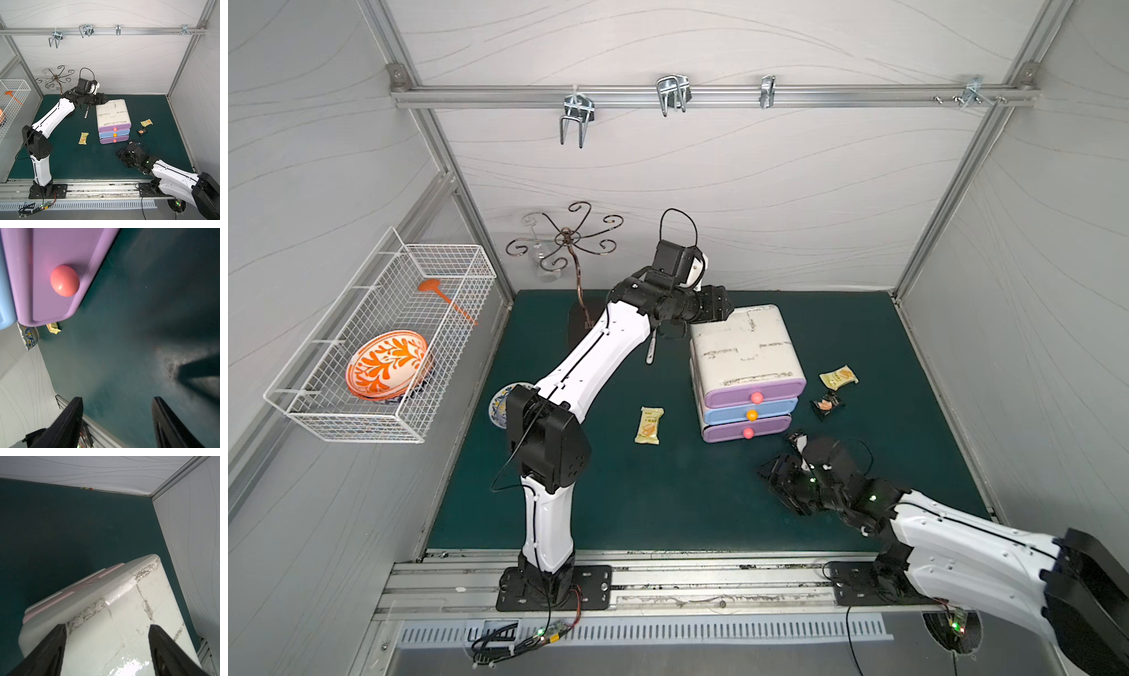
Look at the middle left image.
[INFO] the pink knob seen at column 65, row 281 horizontal offset from tool tip (meters; positive means left): 0.04
[INFO] the pink knob seen at column 65, row 281 offset from fingertips along pointing direction (meters): 0.05
[INFO] Image vertical correction to aim the fingers at the pink knob seen at column 65, row 281: up
